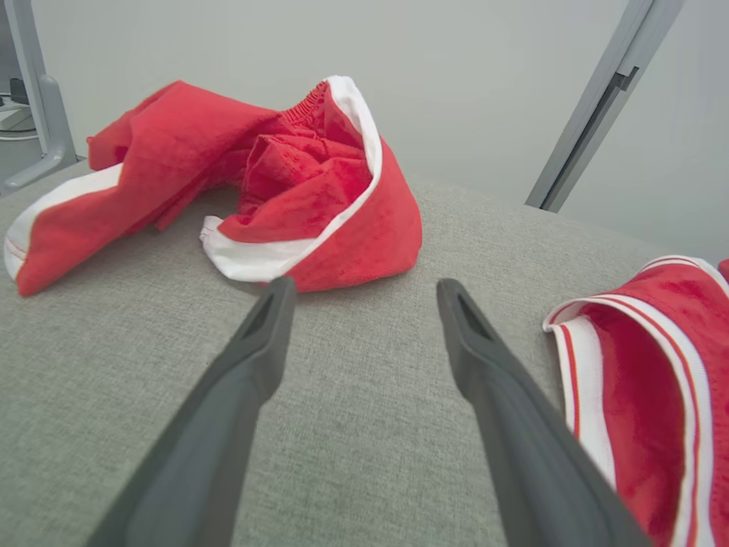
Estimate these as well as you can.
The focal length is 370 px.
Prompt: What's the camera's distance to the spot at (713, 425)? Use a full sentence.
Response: The distance between the lens and the spot at (713, 425) is 14.4 cm.

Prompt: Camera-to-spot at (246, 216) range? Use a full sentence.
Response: From the viewpoint of this photo, the spot at (246, 216) is 20.8 cm away.

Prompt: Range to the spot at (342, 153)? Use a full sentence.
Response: Seen from the camera, the spot at (342, 153) lies at a depth of 22.7 cm.

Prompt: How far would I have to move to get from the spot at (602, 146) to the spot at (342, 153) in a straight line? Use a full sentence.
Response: Going straight from the spot at (602, 146) to the spot at (342, 153) covers 57.3 cm.

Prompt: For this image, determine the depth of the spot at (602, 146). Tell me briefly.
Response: The depth of the spot at (602, 146) is 59.7 cm.

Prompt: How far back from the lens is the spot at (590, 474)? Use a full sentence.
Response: The z-distance from the camera to the spot at (590, 474) is 5.6 cm.

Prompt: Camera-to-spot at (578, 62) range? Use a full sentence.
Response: The spot at (578, 62) has a depth from the camera of 53.5 cm.

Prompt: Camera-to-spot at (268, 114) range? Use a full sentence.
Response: The spot at (268, 114) lies at roughly 22.0 cm from the camera.

